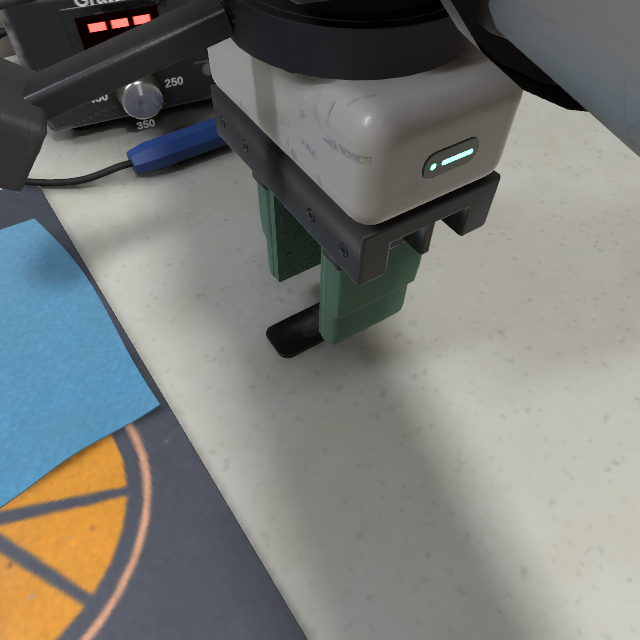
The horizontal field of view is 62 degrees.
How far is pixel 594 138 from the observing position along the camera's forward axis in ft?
1.155

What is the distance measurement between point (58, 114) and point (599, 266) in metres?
0.259

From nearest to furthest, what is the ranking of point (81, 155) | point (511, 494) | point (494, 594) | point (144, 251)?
point (494, 594), point (511, 494), point (144, 251), point (81, 155)

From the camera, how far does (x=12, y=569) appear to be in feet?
0.595

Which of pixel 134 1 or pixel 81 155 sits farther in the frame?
pixel 81 155

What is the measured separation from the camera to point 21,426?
0.214 m

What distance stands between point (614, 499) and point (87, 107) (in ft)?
1.129

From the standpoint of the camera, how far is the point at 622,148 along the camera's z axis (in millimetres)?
345

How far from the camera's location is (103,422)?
21.4 centimetres

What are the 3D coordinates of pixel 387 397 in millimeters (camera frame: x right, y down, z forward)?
(29, 33, 228)

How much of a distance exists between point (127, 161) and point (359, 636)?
270 millimetres

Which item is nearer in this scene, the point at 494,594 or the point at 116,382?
the point at 494,594

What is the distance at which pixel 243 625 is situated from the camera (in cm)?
17.2

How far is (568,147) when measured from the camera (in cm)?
34.5

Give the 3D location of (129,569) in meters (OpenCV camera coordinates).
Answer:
(-0.066, 0.086, 0.182)

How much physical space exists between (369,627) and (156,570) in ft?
0.244

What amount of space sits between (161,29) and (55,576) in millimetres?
174

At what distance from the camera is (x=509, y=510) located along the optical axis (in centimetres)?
19.9

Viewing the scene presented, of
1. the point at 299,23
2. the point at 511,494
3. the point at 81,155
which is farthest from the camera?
the point at 81,155

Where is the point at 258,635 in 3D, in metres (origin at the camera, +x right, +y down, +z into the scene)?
(-0.020, 0.102, 0.171)

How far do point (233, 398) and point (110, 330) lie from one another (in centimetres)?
6.8

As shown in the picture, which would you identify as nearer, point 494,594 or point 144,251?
point 494,594

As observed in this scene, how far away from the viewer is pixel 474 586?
182 mm
